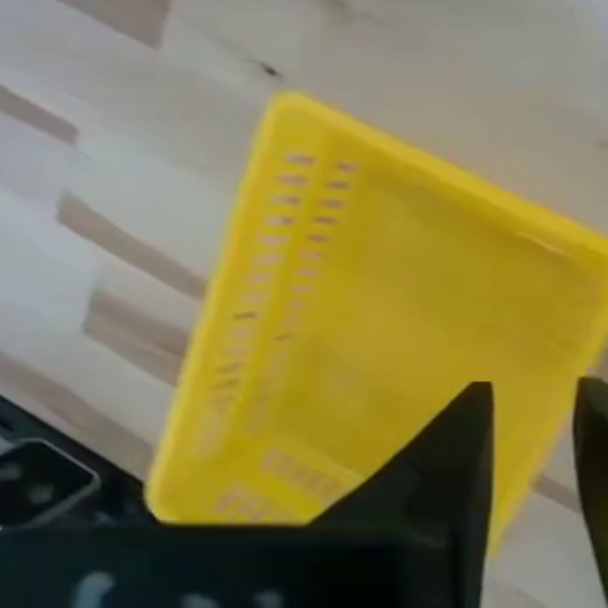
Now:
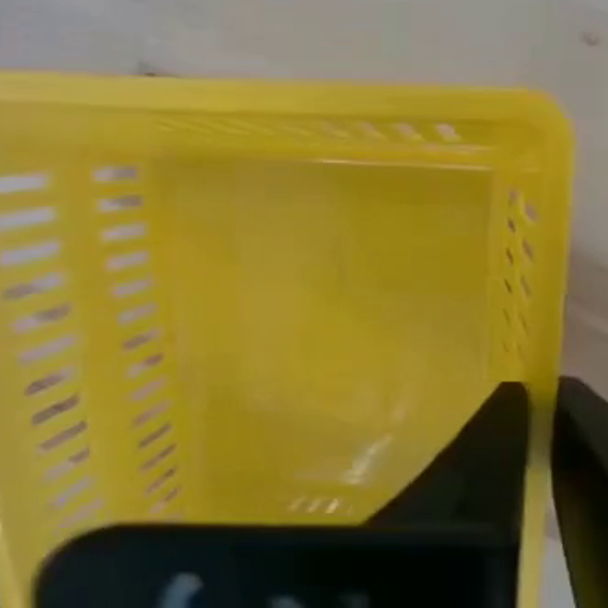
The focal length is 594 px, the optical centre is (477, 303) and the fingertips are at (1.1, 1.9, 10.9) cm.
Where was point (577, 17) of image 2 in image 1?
[594, 130]
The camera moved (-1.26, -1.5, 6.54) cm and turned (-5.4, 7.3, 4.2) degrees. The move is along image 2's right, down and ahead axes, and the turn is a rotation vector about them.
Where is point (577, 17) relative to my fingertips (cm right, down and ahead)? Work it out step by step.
In image 1: (594, 130)
Lens distortion: small
Corrected for the turn = (594, 130) rotated by (5.4, -7.3, -4.2) degrees = (504, 65)
Parallax in x = 504 − 577 = -73 px
Pixels from centre = 504 − 477 = 27 px
Depth = (focal length × move right − pixels from centre × move ahead) / parallax = (594 × (-1.26) − 27 × 6.54) / (-73) = (-748.44 − 176.58) / (-73) = -925.02 / (-73) = 12.7 cm
Right of the camera = (x − centre x) × depth / focal length = (577 − 477) × 12.7 / 594 = 2.1 cm
Down from the camera = (y − centre y) × depth / focal length = (17 − 303) × 12.7 / 594 = -6.1 cm
From the fingertips = (right, down, depth) − fingertips = (2.1, -6.1, 12.7) − (1.1, 1.9, 10.9) = (1.0, -8.0, 1.8) cm
Between the fingers? no
